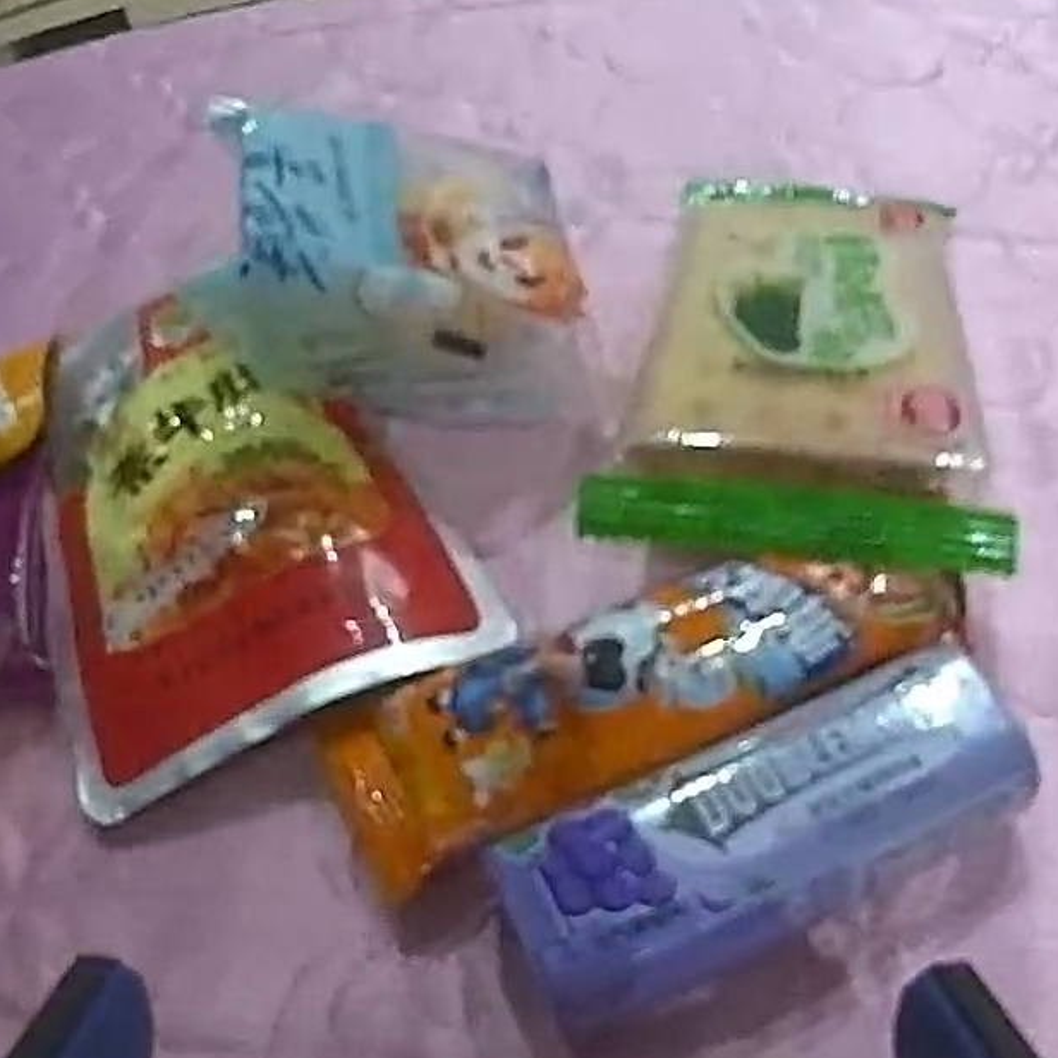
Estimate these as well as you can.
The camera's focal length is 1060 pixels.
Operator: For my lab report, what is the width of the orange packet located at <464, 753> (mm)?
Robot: About 25mm, judging by the image.
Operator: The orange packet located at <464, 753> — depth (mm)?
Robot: Depth: 156mm.
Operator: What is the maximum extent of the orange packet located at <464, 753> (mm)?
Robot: I'd say 87mm.
